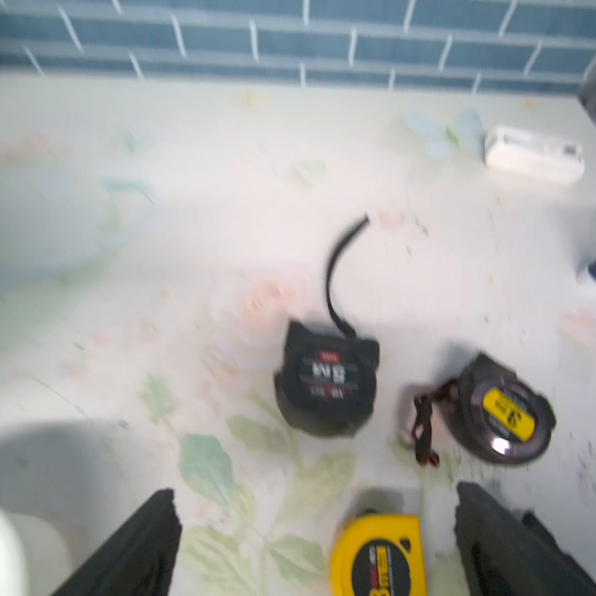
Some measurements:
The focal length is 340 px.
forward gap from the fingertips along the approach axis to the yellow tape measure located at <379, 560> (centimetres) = 4.6
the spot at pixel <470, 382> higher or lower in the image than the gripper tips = higher
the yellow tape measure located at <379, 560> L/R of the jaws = right
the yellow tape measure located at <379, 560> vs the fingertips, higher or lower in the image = lower
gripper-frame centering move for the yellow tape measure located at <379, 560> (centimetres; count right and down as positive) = 3.8, 11.0
